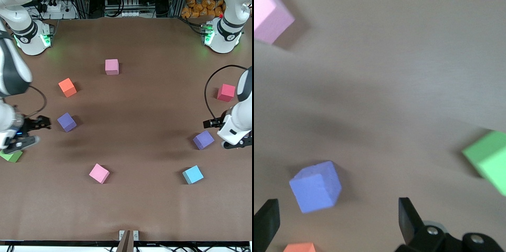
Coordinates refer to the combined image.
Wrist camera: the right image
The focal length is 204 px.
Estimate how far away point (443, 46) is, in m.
0.30
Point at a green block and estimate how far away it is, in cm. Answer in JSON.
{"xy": [494, 162], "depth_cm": 27.1}
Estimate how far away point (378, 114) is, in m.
0.34
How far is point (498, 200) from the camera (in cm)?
33.8
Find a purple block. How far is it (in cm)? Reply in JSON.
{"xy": [316, 187], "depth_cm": 31.9}
